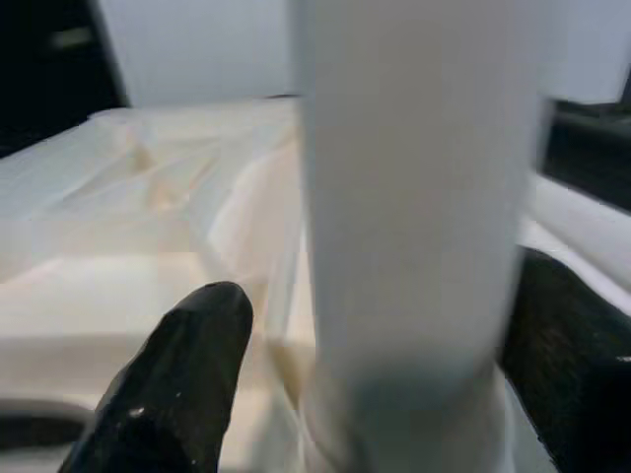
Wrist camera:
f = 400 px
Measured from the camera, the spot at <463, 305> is 6.4 cm away.
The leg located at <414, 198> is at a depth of 5.6 cm.
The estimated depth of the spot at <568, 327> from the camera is 6.4 cm.
